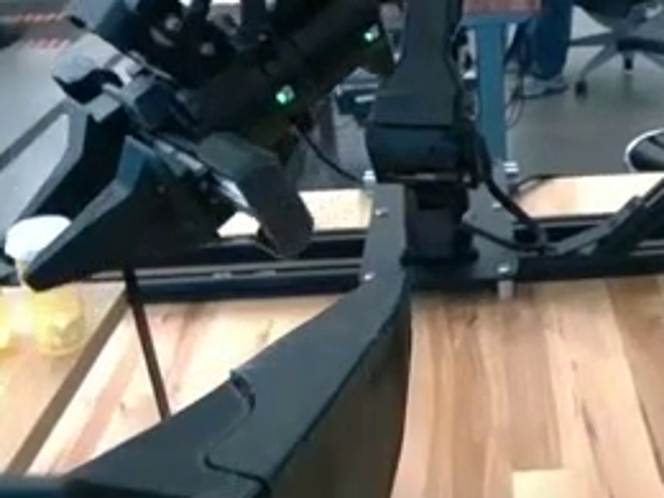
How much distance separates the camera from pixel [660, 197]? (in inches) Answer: About 24.3 inches
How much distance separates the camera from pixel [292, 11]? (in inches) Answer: About 15.3 inches
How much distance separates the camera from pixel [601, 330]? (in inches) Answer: About 23.6 inches
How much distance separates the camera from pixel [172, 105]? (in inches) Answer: About 15.0 inches
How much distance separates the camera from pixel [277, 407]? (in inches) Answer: About 2.8 inches
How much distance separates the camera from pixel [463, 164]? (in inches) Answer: About 24.7 inches
